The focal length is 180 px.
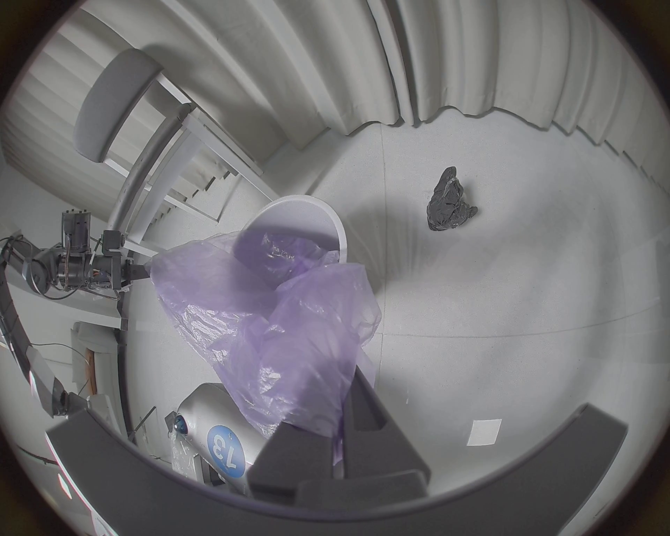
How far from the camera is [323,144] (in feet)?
2.100

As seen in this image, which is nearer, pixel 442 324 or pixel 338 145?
pixel 442 324

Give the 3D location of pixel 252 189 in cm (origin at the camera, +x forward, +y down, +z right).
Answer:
(73.7, -36.0, -37.0)

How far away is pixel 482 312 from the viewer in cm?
31.9

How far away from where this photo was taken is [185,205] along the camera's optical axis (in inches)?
24.56

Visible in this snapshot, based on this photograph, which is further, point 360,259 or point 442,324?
point 360,259

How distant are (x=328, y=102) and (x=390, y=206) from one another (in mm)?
417

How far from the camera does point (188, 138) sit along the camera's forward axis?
25.0 cm

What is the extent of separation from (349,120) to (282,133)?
0.331 m

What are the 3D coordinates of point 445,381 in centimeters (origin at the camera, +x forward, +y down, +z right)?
(31.2, 24.2, 23.8)

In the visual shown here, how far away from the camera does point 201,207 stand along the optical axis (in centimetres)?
92.0

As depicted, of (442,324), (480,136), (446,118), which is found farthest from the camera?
(446,118)

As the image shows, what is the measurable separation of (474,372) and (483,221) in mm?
349

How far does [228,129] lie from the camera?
1.787 feet

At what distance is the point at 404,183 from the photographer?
0.465 metres

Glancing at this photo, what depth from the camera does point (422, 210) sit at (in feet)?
1.399

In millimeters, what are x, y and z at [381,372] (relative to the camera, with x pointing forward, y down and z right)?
(370, 235, 106)

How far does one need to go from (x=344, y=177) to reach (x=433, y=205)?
0.340 meters

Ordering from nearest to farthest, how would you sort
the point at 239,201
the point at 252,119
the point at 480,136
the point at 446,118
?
the point at 480,136, the point at 446,118, the point at 252,119, the point at 239,201

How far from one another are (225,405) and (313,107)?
91.0 cm

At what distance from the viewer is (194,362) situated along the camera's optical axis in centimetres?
62.3

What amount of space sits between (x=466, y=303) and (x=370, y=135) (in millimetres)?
624

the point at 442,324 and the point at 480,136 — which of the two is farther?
the point at 480,136
